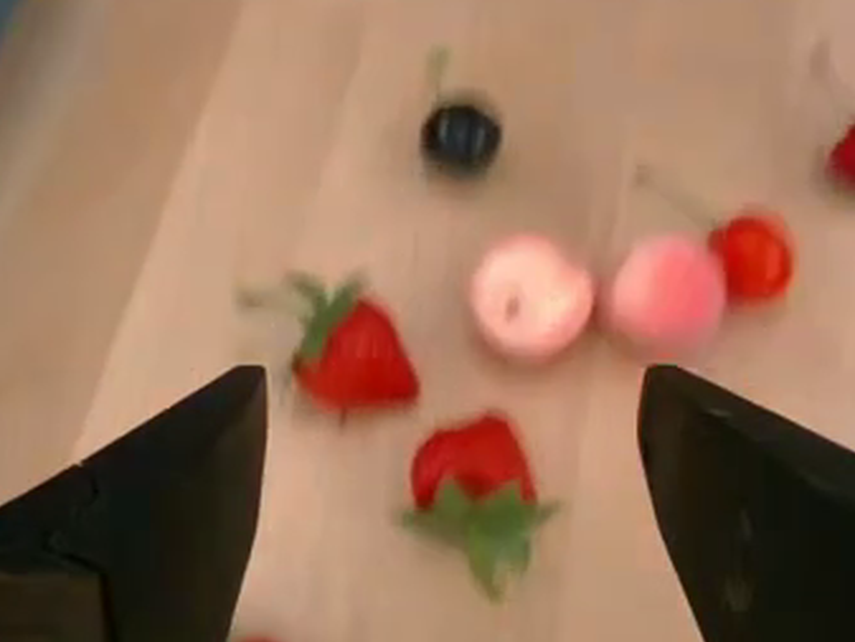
What depth would a depth sensor at the camera report for the dark berry at pixel (463, 128)?
About 24.8 centimeters
I'm curious how wide the dark berry at pixel (463, 128) is.
About 2.4 centimeters
What is the true 3D distance from the dark berry at pixel (463, 128) to the strawberry at pixel (480, 511)?
About 11.3 centimeters
